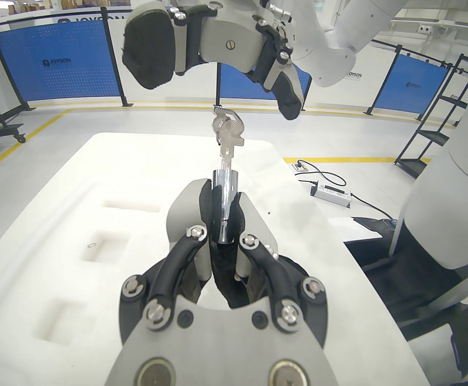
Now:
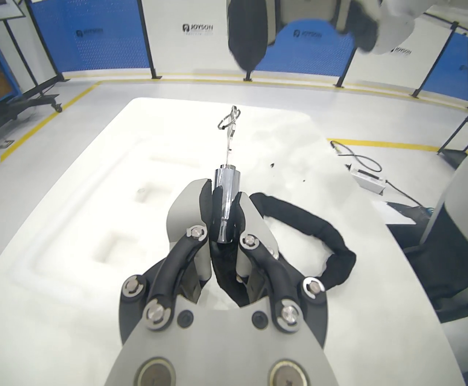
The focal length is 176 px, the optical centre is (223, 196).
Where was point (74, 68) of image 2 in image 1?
[41, 97]
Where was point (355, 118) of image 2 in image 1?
[317, 138]
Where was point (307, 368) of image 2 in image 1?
on the gripper
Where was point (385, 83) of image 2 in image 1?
[340, 104]
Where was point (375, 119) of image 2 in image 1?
[335, 137]
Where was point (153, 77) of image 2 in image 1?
[124, 105]
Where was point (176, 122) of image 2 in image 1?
[140, 157]
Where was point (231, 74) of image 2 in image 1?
[200, 101]
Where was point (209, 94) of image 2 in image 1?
[181, 120]
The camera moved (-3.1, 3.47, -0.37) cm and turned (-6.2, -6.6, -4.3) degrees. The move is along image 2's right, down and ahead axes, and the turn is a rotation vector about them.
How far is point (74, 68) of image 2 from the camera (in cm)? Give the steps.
In image 1: (41, 97)
Lens distortion: too large to triangulate
Depth by eye ~ 250.8 cm
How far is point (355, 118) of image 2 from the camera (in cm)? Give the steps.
In image 1: (317, 138)
Lens distortion: too large to triangulate
Depth by eye ~ 198.5 cm
